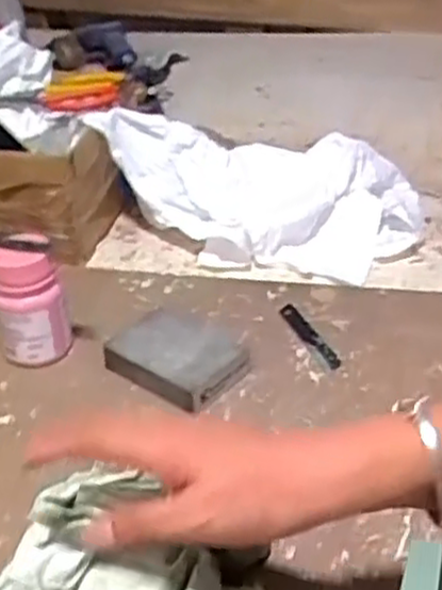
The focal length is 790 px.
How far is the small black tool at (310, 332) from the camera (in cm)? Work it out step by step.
Edge pixels: (283, 306), (337, 368)
Physical span across the view ≈ 7.2 cm
Span in the image = √((337 - 283)² + (368 - 306)²) = 82 px
Distance = focal length × physical span / span in the image = 790 × 7.2 / 82 = 69.4 cm
